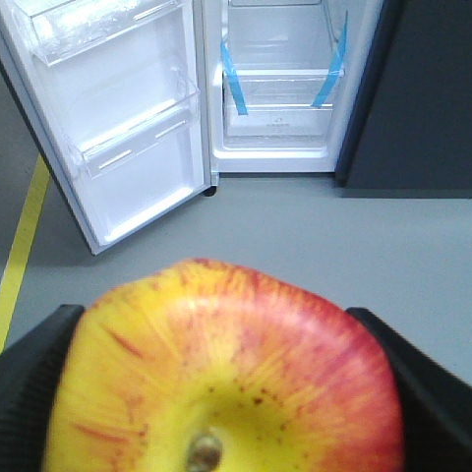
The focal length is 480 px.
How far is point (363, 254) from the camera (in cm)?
131.4
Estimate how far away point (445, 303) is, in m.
1.23
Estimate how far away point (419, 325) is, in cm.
119.8
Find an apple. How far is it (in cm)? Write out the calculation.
Location: (207, 366)
Opposite edges: (64, 365), (388, 365)
Apparent size = 388 - 64 = 324 px
Physical size ≈ 6.0 cm
Distance from the camera = focal length · physical size / apparent size = 480 · 6.0 / 324 = 8.9 cm
